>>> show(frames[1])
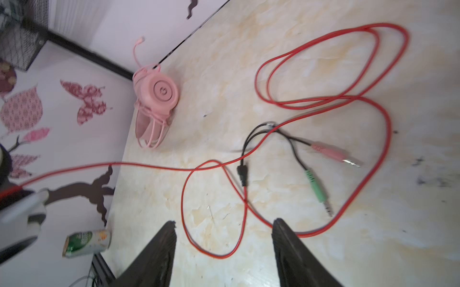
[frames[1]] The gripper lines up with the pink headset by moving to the left.
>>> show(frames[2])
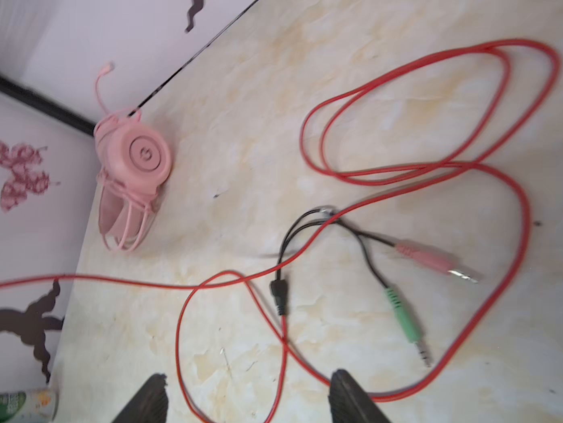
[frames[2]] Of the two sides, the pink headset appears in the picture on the left.
